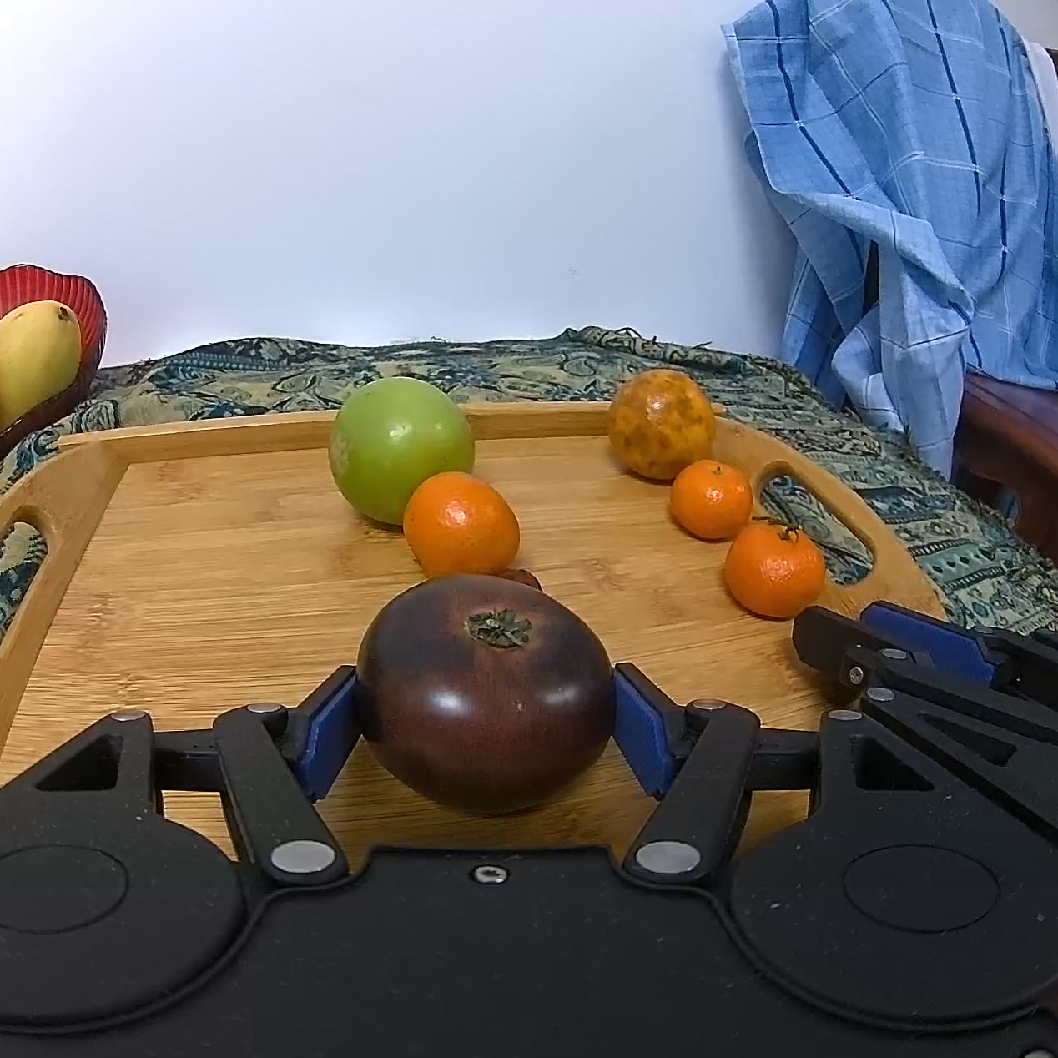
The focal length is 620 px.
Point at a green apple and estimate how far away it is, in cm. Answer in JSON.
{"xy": [397, 430], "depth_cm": 23.1}
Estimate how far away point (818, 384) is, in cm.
71.4
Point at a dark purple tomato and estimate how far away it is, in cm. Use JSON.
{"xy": [485, 687], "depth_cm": 12.6}
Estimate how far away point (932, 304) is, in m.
0.47
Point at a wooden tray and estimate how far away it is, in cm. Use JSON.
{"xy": [207, 574], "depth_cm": 22.7}
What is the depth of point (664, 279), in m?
0.68
